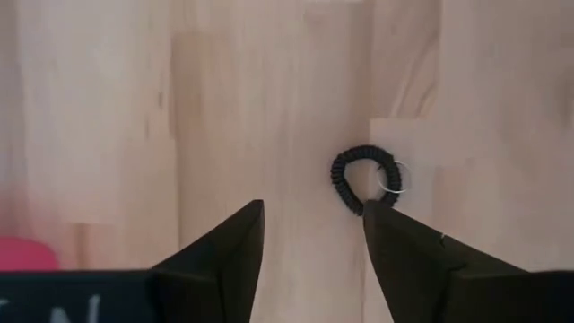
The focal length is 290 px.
lateral correction for the black spring keychain near 368,152: right
TCP approach distance the black spring keychain near 368,152: 3.8 inches
